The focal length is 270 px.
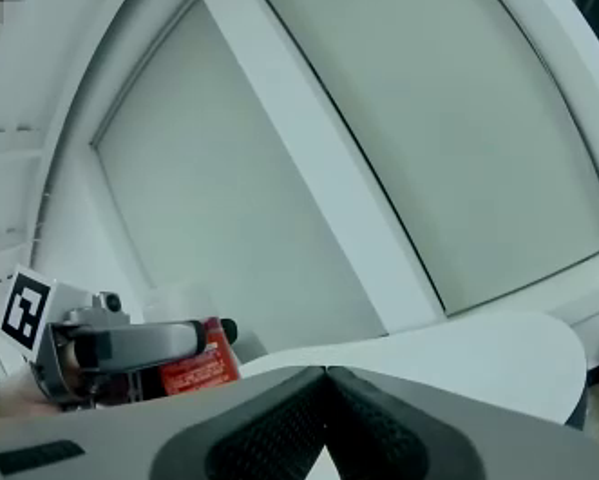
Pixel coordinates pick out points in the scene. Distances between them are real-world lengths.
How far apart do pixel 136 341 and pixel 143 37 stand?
195.3cm

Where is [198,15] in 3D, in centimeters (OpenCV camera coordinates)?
(-59.5, -125.0, 125.2)

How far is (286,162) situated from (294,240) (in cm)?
36.1

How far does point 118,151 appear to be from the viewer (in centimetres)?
181.4

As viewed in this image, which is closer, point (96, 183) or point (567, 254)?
point (567, 254)

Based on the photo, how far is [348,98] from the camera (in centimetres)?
103.3

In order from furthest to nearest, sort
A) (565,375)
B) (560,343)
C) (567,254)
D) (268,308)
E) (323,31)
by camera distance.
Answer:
1. (268,308)
2. (323,31)
3. (567,254)
4. (560,343)
5. (565,375)

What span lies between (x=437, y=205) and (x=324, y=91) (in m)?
0.659

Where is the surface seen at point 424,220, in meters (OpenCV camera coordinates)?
(0.492, -0.078, 1.014)

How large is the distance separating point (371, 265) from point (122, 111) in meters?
1.989

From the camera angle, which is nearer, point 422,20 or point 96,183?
point 422,20

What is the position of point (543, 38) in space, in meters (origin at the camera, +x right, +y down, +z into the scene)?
(0.807, -0.683, 0.585)

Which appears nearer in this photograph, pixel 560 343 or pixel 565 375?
pixel 565 375

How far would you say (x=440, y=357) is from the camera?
767mm

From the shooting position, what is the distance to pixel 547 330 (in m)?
0.556

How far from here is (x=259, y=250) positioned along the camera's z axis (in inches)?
55.08

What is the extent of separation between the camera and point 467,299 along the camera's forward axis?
1.002 meters

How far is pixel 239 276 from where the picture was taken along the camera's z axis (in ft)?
4.940

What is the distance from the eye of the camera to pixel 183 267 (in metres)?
1.721

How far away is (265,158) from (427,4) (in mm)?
954

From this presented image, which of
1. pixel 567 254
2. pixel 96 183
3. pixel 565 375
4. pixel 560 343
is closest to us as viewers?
pixel 565 375

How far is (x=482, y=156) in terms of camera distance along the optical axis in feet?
2.806

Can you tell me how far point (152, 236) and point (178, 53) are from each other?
1181 mm
